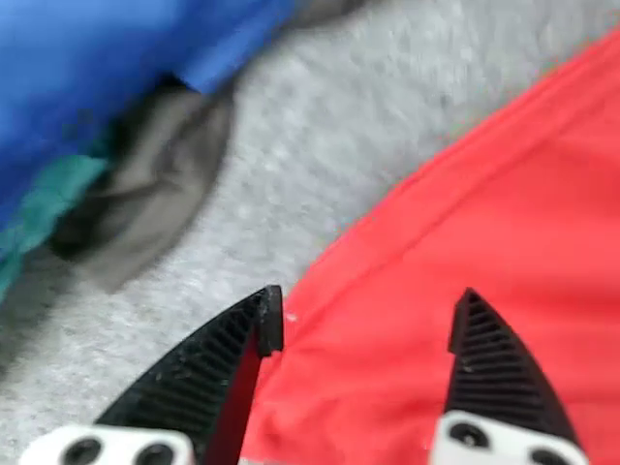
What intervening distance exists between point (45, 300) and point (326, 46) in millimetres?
152

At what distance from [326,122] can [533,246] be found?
0.092 meters

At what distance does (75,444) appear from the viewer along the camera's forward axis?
0.233 ft

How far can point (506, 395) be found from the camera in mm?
84

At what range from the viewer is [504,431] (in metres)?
0.073

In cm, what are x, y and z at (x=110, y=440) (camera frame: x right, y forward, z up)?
(-3.0, 7.2, -3.5)

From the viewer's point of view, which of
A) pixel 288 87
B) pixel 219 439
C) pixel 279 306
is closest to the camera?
pixel 219 439

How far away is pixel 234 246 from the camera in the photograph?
180mm

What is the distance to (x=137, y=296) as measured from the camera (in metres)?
0.185

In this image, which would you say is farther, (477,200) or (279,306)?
(477,200)

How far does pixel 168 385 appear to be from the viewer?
0.292 ft

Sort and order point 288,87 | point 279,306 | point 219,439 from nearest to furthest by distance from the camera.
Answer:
1. point 219,439
2. point 279,306
3. point 288,87

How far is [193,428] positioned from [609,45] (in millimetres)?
177

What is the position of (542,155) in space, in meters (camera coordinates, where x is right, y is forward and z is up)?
(0.092, 0.167, 0.027)

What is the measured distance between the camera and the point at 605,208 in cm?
17.1

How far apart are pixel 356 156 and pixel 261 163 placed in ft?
0.122

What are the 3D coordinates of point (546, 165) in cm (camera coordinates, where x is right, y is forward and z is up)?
(9.5, 16.8, 2.4)

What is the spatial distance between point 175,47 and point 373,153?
8.0cm

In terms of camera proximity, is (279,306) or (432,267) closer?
(279,306)

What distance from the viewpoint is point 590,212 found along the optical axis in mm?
171

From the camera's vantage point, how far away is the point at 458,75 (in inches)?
6.33

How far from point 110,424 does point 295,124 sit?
11.8 centimetres
